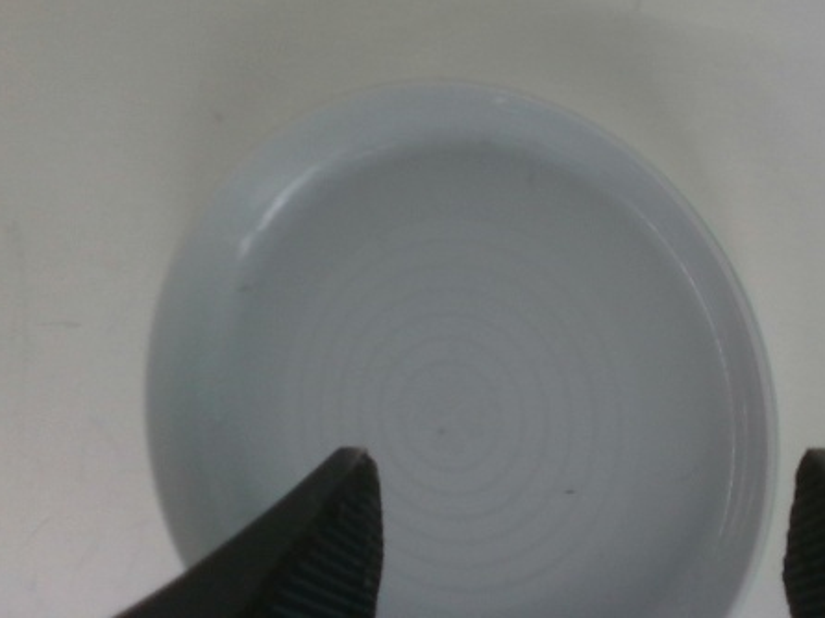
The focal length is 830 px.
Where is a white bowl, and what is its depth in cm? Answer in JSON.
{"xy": [455, 302], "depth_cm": 23.9}
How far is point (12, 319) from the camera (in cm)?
27.4
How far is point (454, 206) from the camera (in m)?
0.24
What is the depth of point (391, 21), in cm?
24.3
